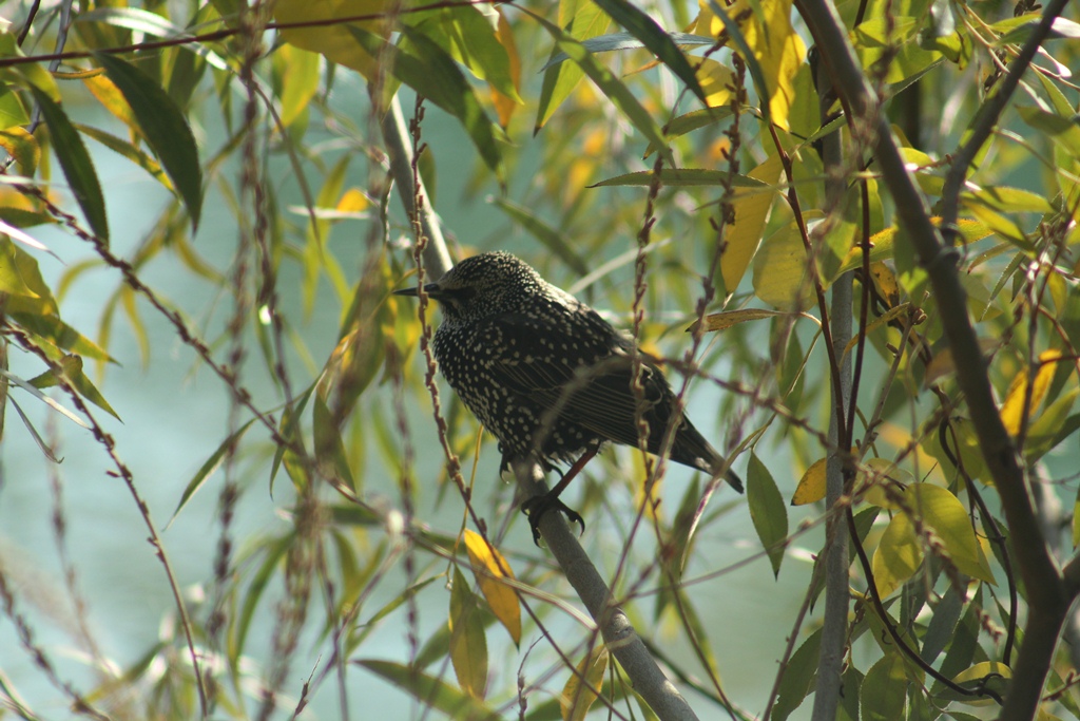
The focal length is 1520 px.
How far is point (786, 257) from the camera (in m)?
0.606
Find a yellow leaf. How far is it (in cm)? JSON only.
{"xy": [748, 224], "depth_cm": 61.2}
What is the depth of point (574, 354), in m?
0.887
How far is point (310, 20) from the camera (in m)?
0.574
